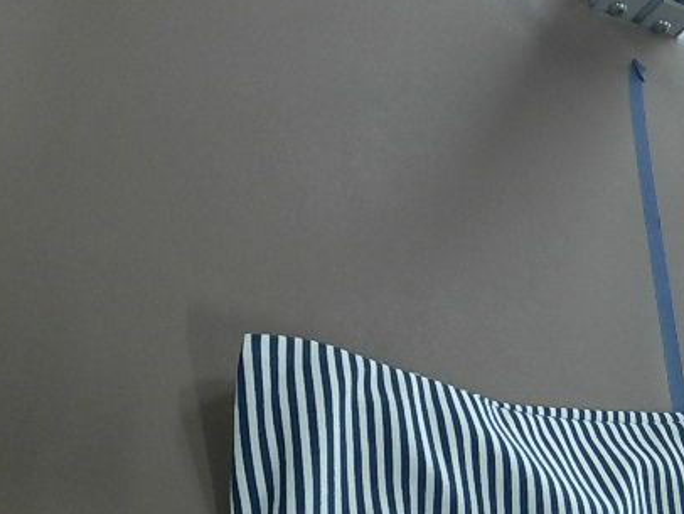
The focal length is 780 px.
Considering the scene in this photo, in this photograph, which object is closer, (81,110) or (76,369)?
(76,369)

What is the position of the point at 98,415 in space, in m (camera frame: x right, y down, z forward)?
(-0.083, 0.054, 0.266)

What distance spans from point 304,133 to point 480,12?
0.142 m

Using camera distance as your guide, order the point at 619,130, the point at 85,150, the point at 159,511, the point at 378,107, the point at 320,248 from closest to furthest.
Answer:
the point at 159,511, the point at 85,150, the point at 320,248, the point at 378,107, the point at 619,130

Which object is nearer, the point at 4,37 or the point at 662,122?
the point at 4,37

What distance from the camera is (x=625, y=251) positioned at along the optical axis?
15.47 inches

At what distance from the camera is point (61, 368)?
10.55 inches

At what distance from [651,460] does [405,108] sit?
0.195 metres

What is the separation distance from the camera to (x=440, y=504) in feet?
0.939

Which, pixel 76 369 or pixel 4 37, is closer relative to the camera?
pixel 76 369

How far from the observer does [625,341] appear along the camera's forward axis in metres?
0.368

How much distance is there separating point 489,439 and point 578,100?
213 millimetres

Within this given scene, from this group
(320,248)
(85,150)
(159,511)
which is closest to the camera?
(159,511)

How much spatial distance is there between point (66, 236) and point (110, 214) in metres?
0.019

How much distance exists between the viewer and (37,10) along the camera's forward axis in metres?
0.325

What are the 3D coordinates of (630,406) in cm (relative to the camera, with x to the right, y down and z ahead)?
(13.3, 6.9, 35.3)

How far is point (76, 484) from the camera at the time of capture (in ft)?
0.832

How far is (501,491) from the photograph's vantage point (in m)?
0.295

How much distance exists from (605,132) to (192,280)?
0.247 meters

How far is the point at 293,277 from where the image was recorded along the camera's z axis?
0.317 m

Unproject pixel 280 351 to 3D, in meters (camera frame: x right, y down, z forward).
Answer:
(-0.022, 0.034, 0.283)

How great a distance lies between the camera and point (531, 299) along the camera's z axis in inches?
14.09

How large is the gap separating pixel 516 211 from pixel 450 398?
0.112 metres
